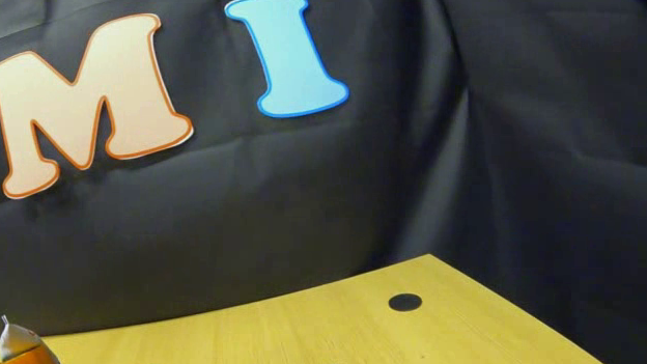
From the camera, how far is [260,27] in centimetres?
55.2

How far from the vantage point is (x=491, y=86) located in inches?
25.87

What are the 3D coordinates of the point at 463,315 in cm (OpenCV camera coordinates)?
(21.1, 19.8, 40.9)

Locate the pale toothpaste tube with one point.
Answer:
(27, 345)

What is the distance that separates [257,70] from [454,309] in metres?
0.538

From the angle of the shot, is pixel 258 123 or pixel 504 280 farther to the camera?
pixel 504 280

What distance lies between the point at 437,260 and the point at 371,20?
55.3cm

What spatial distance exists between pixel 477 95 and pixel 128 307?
883mm

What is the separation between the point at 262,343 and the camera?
416 mm

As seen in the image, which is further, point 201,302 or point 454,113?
point 454,113

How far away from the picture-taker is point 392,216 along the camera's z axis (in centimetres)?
63.9

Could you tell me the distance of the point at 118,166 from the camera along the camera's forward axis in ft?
1.546

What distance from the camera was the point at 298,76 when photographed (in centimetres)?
57.1

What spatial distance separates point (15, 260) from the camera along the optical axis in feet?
1.285

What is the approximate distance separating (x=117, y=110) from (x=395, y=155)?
0.505 meters

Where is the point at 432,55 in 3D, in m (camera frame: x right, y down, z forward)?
(0.256, -0.321, 0.667)

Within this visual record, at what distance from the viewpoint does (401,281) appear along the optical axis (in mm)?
552

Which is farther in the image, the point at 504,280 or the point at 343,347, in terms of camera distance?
the point at 504,280
